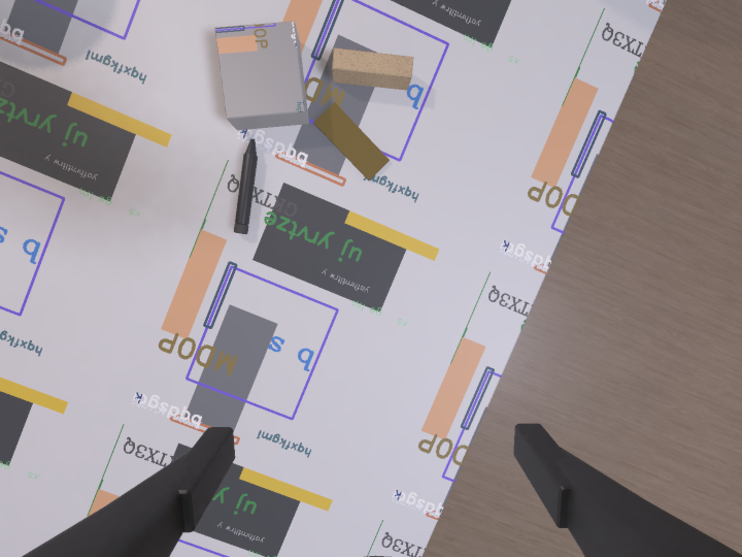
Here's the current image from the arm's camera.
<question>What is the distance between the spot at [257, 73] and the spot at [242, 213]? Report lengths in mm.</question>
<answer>approximately 113 mm</answer>
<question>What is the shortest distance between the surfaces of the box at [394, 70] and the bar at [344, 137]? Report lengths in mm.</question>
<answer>approximately 18 mm</answer>
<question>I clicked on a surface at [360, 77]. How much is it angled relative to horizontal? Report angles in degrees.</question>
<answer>approximately 90 deg</answer>
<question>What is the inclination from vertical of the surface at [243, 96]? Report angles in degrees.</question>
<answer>approximately 90 deg</answer>
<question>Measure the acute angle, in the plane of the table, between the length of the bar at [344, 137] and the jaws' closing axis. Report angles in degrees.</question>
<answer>approximately 46 deg</answer>
